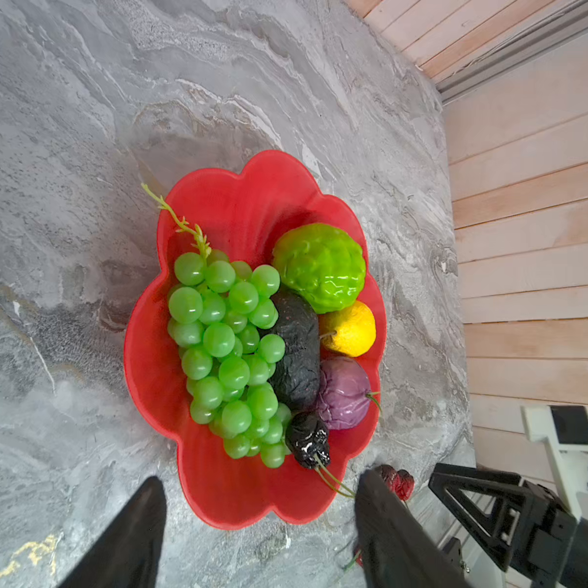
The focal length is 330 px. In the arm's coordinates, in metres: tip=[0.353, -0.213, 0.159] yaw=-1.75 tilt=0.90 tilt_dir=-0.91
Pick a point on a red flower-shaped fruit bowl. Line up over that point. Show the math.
Red flower-shaped fruit bowl: at (246, 204)
Spot straight below the gripper: (104, 423)
Gap right in the picture ~ 0.081 m
Gap up in the picture ~ 0.145 m
Picture right, in the arm's axes = (cos(yaw), sin(yaw)) = (cos(-1.75), sin(-1.75)) = (-0.178, -0.984)
Picture up, in the arm's axes = (-sin(yaw), cos(yaw)) = (0.984, -0.178)
Move = gap right * picture right + gap up * picture up = 0.081 * (-0.178, -0.984) + 0.145 * (0.984, -0.178) = (0.128, -0.106) m
New position = tip + move = (0.353, -0.213) + (0.128, -0.106) = (0.481, -0.319) m
Distance to move = sqrt(0.128**2 + (-0.106)**2) = 0.166 m
Lined up before moving (within 0.02 m)? 0.166 >= 0.02, so no
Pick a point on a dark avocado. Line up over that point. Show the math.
Dark avocado: at (295, 351)
Spot straight below the gripper: (104, 423)
Gap right in the picture ~ 0.113 m
Gap up in the picture ~ 0.041 m
Picture right, in the arm's axes = (cos(yaw), sin(yaw)) = (cos(-1.75), sin(-1.75)) = (-0.178, -0.984)
Picture up, in the arm's axes = (-sin(yaw), cos(yaw)) = (0.984, -0.178)
Move = gap right * picture right + gap up * picture up = 0.113 * (-0.178, -0.984) + 0.041 * (0.984, -0.178) = (0.020, -0.118) m
New position = tip + move = (0.353, -0.213) + (0.020, -0.118) = (0.373, -0.331) m
Distance to move = sqrt(0.020**2 + (-0.118)**2) = 0.120 m
Lined up before moving (within 0.02 m)? 0.120 >= 0.02, so no
